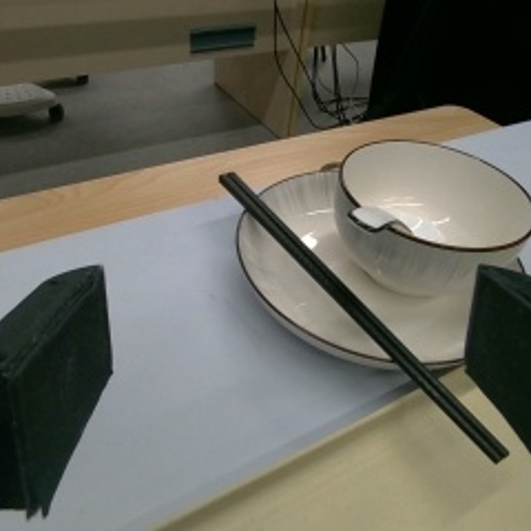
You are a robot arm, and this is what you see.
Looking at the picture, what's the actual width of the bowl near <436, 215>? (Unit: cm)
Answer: 10.7 cm.
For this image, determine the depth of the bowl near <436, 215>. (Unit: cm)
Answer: 31.9 cm.
